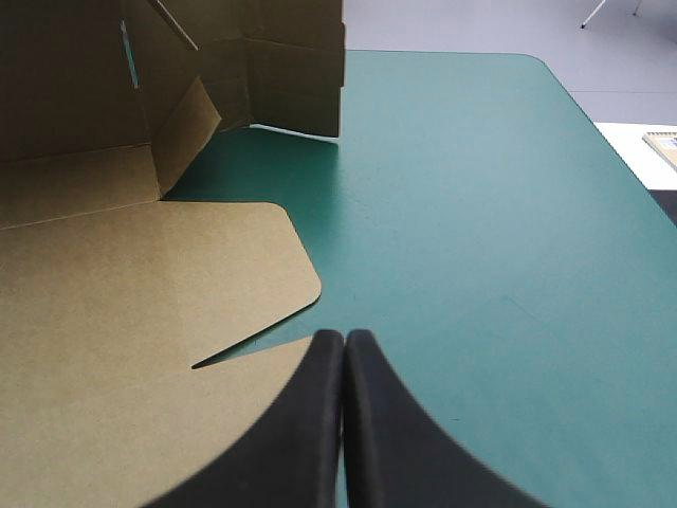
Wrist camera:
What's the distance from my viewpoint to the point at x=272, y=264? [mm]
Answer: 391 millimetres
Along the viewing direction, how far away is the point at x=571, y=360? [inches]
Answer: 13.4 inches
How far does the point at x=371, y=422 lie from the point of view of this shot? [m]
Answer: 0.081 metres
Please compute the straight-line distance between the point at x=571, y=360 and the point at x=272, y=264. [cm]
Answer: 21.5 centimetres
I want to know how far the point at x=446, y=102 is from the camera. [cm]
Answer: 61.8 centimetres
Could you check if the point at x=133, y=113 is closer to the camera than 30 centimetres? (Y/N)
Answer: N
